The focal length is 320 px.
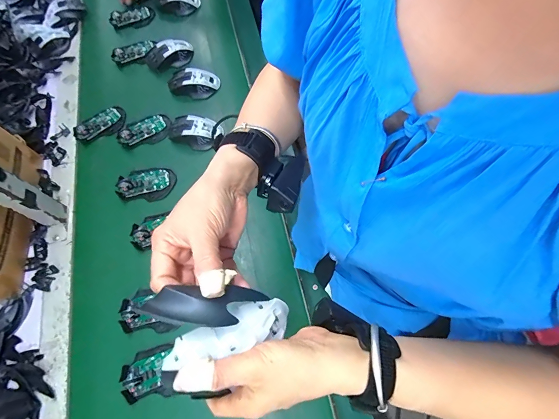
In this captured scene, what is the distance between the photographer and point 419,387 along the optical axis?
0.819 feet

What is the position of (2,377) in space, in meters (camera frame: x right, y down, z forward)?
(-0.443, 0.269, 0.502)

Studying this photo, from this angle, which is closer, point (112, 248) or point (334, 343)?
point (334, 343)

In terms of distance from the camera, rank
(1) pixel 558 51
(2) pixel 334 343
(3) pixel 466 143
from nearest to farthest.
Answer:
(1) pixel 558 51 < (3) pixel 466 143 < (2) pixel 334 343

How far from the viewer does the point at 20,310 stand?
55.3cm

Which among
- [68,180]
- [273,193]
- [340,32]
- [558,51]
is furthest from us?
[68,180]

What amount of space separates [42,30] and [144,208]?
0.596 meters

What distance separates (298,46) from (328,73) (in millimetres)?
66

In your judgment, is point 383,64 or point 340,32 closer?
point 383,64

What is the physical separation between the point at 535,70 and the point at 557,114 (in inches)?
0.85

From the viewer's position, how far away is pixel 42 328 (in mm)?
541

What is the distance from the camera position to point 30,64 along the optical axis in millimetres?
763

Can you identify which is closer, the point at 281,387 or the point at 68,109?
the point at 281,387

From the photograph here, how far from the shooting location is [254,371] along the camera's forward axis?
0.760ft

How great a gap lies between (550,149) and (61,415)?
66.8 cm

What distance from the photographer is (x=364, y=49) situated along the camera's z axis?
7.69 inches

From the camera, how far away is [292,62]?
286 millimetres

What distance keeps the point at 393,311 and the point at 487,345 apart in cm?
8.8

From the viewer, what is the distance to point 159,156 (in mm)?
656

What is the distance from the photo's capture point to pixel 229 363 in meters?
0.236

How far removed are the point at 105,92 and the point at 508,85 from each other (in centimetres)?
82.0

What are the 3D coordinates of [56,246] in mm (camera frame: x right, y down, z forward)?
(-425, 70, 595)

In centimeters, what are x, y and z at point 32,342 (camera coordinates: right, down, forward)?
(-42.0, 22.7, 53.3)
